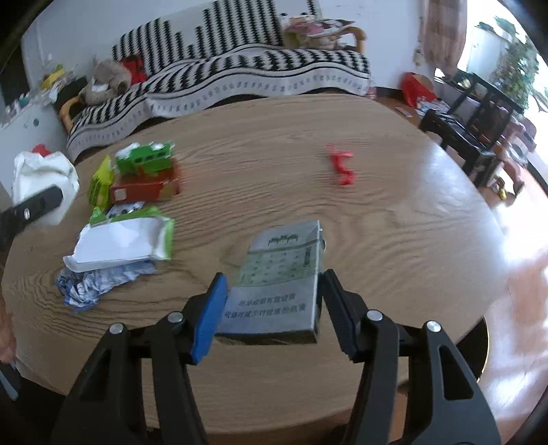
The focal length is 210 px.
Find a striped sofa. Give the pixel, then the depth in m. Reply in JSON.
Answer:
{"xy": [239, 76], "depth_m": 0.721}

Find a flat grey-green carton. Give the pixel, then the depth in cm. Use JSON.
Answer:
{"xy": [280, 284], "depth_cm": 11.1}

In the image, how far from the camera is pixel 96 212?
19.5cm

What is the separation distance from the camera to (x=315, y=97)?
420 millimetres

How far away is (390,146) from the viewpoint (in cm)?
29.0

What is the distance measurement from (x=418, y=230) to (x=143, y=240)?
11.22 inches

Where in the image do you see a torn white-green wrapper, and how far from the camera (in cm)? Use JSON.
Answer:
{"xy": [127, 240], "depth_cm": 16.5}

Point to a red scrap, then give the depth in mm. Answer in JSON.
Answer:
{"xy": [340, 167], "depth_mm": 253}

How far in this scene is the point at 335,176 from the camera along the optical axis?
0.25m

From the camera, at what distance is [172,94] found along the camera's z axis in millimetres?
708

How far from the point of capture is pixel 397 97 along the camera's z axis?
1601 mm

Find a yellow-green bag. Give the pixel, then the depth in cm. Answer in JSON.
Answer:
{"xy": [101, 180], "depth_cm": 20.5}

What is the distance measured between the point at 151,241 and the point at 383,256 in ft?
0.72

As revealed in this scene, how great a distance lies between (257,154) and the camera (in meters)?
0.29

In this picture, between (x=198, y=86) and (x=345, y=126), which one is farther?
(x=198, y=86)

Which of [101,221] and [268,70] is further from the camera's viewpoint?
[268,70]

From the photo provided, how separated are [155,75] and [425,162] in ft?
4.84

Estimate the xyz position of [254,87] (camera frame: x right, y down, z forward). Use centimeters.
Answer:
(-8.8, -59.1, 77.1)

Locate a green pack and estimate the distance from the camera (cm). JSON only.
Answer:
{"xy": [145, 158], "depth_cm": 21.7}

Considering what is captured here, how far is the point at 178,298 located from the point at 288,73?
3.056 ft

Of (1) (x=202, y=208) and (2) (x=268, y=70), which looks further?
(2) (x=268, y=70)

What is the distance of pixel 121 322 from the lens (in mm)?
154

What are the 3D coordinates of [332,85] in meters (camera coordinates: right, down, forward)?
(0.266, -0.650, 0.803)
